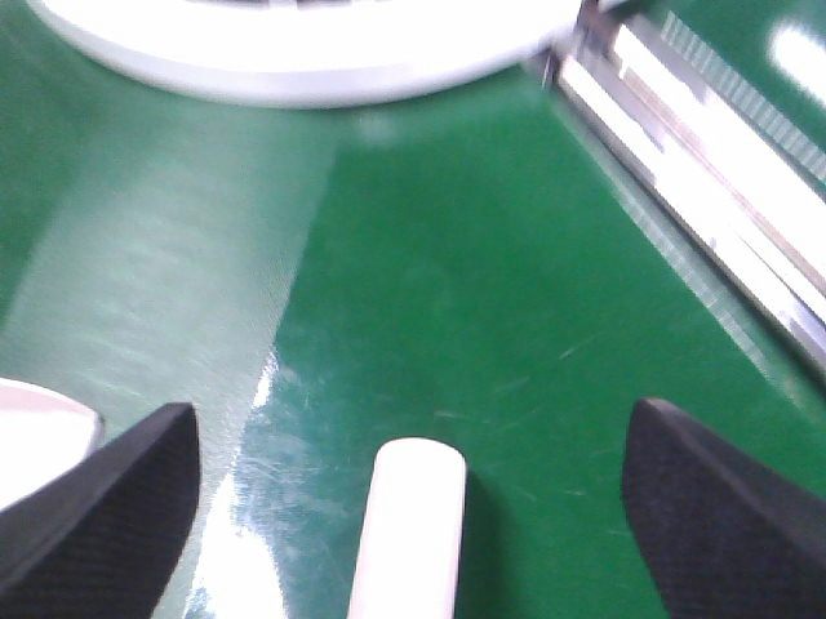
Is the separation between the dustpan located at (x=39, y=432) and the tool tip below 40 cm? True or false?

true

